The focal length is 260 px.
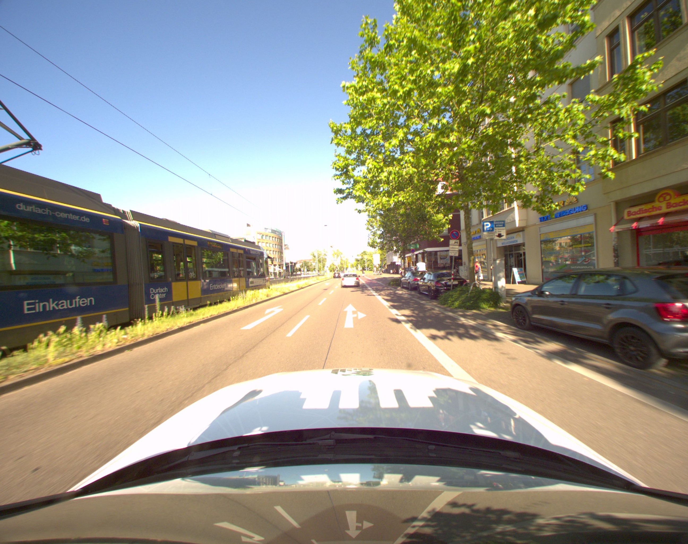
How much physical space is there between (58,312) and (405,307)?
965 cm

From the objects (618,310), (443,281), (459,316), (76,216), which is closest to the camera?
(618,310)

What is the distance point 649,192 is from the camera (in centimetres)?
934

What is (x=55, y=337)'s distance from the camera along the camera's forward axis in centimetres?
489

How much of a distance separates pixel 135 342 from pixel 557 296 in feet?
28.9

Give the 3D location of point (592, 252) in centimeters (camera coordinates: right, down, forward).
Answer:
(1150, -83, 1217)

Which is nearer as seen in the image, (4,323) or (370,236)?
(4,323)

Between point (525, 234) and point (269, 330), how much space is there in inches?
678

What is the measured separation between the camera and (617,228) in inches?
428

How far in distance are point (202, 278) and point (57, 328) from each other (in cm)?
505

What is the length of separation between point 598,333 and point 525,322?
5.96 feet

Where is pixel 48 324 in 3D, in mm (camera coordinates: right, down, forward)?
(-5748, 1014, 4924)

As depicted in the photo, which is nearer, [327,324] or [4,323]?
[4,323]

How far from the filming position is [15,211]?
4567mm

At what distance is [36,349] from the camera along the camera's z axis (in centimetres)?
436

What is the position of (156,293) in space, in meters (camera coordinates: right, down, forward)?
(-5.69, 0.67, 7.62)

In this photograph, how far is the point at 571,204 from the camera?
13.1 m

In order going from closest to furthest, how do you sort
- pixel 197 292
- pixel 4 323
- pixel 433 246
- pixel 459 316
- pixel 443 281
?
pixel 4 323 < pixel 459 316 < pixel 197 292 < pixel 443 281 < pixel 433 246

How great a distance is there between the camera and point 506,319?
24.4 ft

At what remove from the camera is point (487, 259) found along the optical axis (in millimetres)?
21494

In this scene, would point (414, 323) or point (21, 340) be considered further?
point (414, 323)

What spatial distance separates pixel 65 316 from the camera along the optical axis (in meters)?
5.23

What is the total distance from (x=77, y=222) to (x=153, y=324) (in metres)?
2.71
